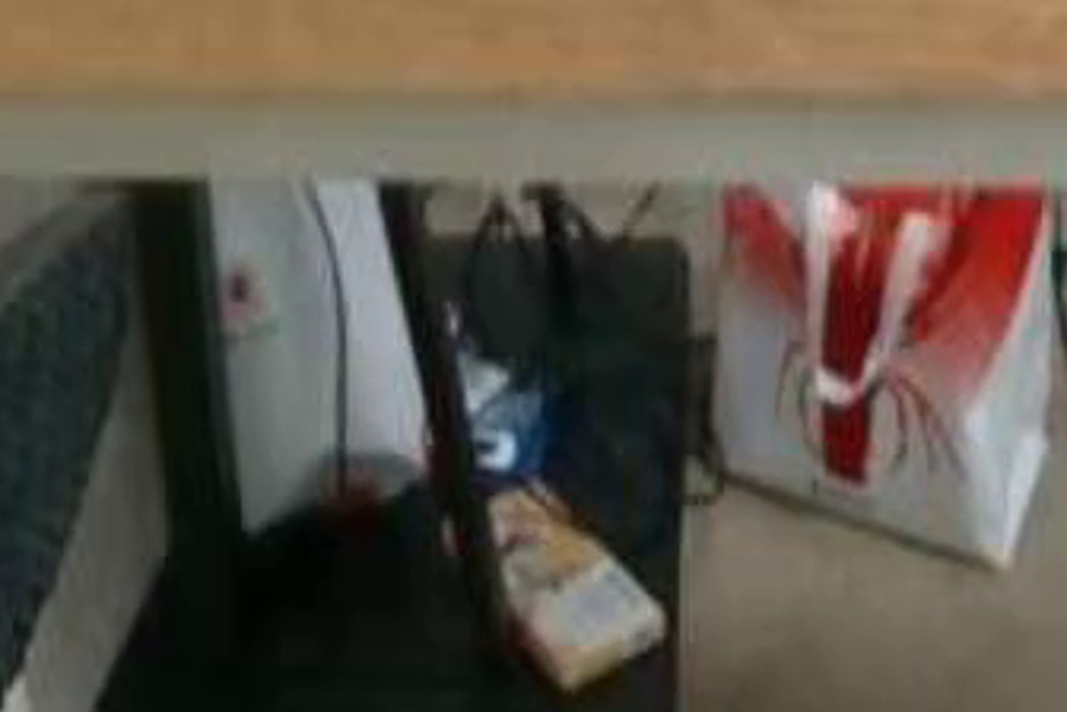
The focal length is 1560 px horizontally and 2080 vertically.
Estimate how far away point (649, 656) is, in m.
1.170
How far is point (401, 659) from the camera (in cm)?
117.2
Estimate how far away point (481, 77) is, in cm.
14.4
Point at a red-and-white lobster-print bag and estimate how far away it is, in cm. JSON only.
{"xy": [881, 313], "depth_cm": 134.3}
